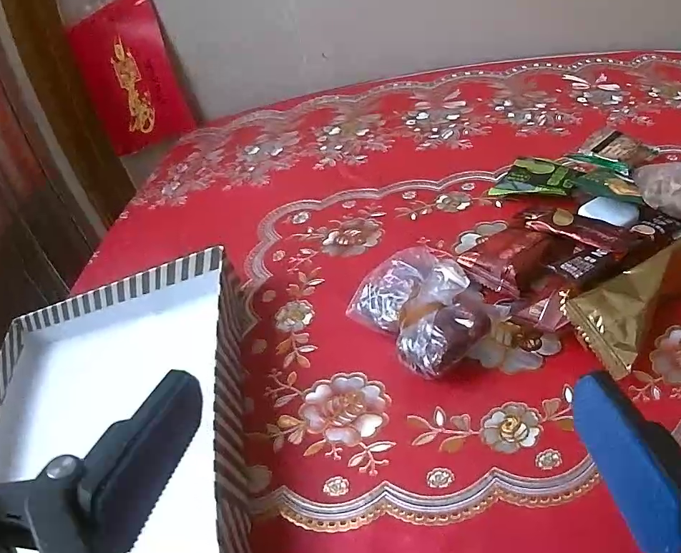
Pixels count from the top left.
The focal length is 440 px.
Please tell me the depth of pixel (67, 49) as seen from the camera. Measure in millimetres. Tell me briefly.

The depth of pixel (67, 49) is 560 millimetres.

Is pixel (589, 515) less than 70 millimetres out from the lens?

nope

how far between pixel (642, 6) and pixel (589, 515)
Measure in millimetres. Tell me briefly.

As the crow flies, pixel (642, 6) to pixel (589, 515) is 706 millimetres.

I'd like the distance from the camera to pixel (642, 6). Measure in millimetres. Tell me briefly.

Relative to the camera, pixel (642, 6) sits at a depth of 464 millimetres.

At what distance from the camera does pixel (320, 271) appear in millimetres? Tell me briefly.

From the lens, pixel (320, 271) is about 315 millimetres away.

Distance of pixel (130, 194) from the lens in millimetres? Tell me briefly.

The distance between the lens and pixel (130, 194) is 746 millimetres.

